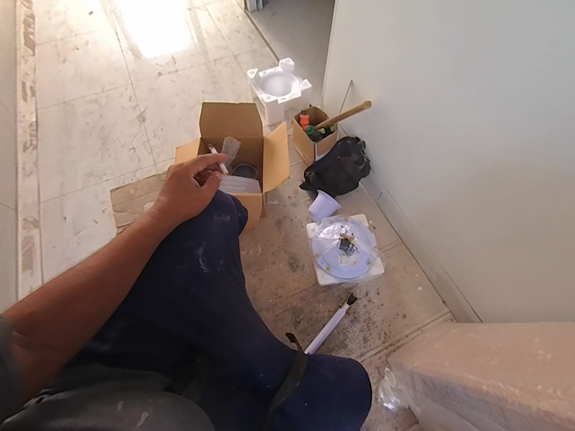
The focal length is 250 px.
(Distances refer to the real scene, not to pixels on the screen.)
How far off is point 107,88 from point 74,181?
0.489 m

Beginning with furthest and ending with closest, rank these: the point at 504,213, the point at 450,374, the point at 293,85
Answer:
the point at 293,85 > the point at 504,213 > the point at 450,374

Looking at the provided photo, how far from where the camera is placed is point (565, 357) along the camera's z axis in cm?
33.7

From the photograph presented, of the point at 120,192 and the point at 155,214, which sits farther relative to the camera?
the point at 120,192

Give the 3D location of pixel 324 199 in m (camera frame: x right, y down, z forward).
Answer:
(0.123, -0.052, 0.823)

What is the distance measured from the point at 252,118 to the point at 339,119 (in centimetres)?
26.8

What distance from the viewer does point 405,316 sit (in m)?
0.725

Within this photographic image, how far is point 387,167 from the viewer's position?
0.789 meters

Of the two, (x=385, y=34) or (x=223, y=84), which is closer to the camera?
(x=385, y=34)

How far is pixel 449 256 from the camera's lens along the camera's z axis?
69.4 cm

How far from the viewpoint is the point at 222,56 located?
1.238 m

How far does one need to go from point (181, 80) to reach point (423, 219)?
1.165 m

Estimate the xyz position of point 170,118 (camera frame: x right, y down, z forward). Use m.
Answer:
(-0.498, -0.414, 1.070)

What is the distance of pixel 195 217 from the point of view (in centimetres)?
40.9

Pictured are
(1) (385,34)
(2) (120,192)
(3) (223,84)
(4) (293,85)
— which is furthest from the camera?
(3) (223,84)

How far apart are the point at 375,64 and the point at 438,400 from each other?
808mm

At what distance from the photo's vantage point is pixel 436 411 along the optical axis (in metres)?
0.501

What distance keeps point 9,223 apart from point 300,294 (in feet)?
3.221

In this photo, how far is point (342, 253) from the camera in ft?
2.408

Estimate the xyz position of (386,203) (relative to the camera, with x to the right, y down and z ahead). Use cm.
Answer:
(32.9, -3.9, 83.1)

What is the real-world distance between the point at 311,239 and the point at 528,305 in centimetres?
51.3

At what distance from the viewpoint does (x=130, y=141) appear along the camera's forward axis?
1.015 m

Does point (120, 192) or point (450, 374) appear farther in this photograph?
point (120, 192)
